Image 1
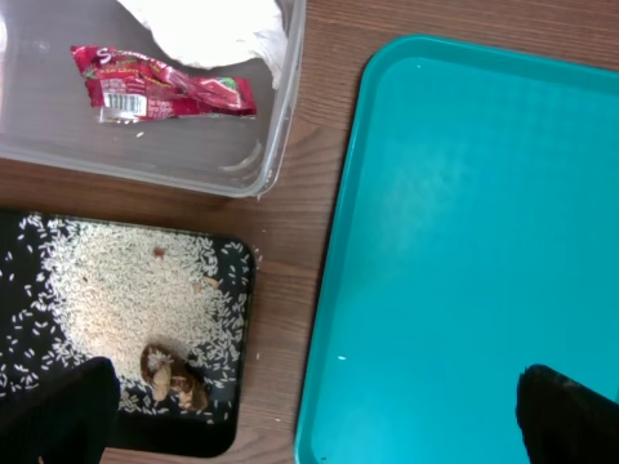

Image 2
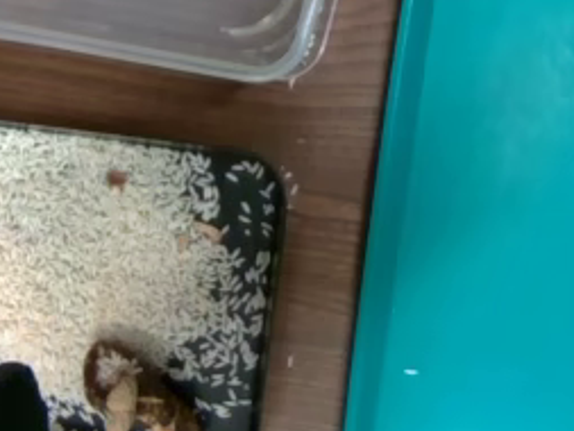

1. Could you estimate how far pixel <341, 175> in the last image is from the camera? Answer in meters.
0.372
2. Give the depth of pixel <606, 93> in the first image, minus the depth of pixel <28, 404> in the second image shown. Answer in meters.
0.258
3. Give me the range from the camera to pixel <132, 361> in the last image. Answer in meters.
0.385
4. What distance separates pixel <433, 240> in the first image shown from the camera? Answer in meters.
0.369
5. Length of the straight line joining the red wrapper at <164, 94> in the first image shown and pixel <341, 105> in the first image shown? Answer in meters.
0.146
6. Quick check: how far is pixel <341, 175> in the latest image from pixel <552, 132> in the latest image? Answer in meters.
0.108
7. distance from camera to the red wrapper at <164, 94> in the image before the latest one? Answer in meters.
0.340
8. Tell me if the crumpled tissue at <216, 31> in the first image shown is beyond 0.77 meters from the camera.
No
